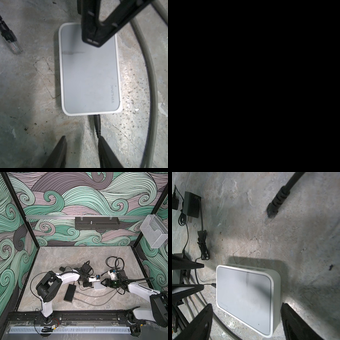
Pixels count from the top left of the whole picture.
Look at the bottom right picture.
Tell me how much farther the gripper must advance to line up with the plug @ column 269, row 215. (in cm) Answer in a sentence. In the gripper's forward direction, the gap from the tips to the plug @ column 269, row 215 measures 5.2 cm.
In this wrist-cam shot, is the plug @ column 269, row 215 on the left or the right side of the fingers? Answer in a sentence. To center on the plug @ column 269, row 215, the arm must translate right.
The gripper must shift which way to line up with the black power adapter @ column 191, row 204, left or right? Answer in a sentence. To center on the black power adapter @ column 191, row 204, the arm must translate left.
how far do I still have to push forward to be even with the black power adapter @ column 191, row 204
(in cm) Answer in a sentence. Moving straight along its axis, the tool tip reaches the level of the black power adapter @ column 191, row 204 after 18.1 cm.
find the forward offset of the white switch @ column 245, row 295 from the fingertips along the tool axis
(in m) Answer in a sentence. Measured along the approach axis, the fingertips are short of the white switch @ column 245, row 295 by 0.025 m.
